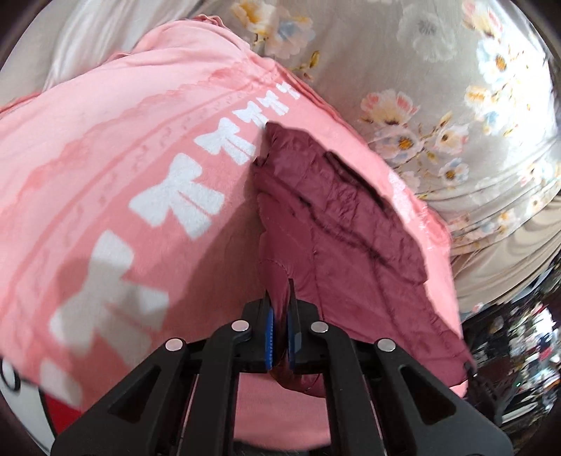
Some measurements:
Question: how much behind the pink blanket at pixel [122, 158] is point [455, 220]
Give it in cm.
Answer: 69.3 cm

Question: Tell me the distance between the camera and point [387, 82]. Give it in cm.
Answer: 52.4 cm

Question: Along the viewing direction, how far away is point [457, 311]? Give it in cm.
Answer: 68.6 cm

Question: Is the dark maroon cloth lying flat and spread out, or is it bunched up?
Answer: It is bunched and draped in loose folds rather than spread out flat.

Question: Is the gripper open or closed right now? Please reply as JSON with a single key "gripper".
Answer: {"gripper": "closed"}

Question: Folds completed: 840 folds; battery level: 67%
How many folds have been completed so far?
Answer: 840 folds

Question: the depth at point [214, 262]? Give it in cm.
Answer: 21.6 cm

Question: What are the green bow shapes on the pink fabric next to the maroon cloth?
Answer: The bow shapes are white, not green.

